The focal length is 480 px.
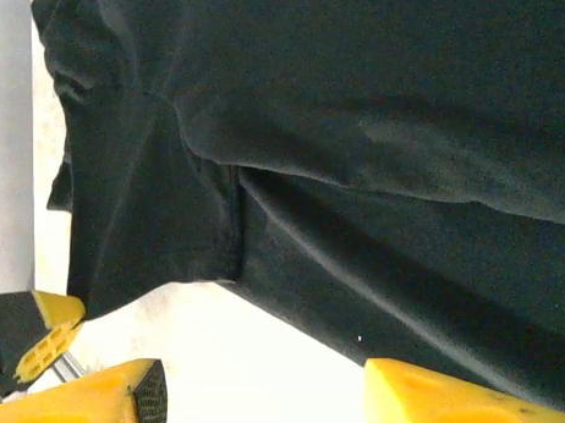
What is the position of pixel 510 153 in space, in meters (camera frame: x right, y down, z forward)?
(0.086, -0.022, 0.183)

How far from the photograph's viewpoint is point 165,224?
32.3 centimetres

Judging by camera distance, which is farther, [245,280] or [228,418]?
[228,418]

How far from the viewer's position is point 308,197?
0.25 meters

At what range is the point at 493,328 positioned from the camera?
0.19 metres

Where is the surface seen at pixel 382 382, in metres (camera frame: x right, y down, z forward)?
(0.016, 0.028, 0.081)

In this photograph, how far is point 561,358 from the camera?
178 millimetres

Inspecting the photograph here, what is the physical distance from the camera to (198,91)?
0.959 feet

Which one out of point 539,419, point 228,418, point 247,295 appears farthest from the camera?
point 228,418

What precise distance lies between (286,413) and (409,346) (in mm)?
109

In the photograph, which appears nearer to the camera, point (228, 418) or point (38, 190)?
point (228, 418)

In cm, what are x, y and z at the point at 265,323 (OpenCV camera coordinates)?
(-1.0, 6.9, 29.9)

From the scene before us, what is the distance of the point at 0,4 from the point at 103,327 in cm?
40.9

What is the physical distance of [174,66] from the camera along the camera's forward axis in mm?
309

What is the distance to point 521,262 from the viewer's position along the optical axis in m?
0.19

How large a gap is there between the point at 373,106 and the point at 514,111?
6.2 cm

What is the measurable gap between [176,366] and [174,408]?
0.133ft

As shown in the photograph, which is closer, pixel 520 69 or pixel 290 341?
pixel 520 69

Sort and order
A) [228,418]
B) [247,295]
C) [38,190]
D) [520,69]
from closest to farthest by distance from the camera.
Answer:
[520,69], [247,295], [228,418], [38,190]

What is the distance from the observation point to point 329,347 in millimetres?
264

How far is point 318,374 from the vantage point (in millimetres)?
271

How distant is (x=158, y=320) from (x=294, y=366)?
157 millimetres

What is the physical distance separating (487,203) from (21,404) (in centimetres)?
17.1
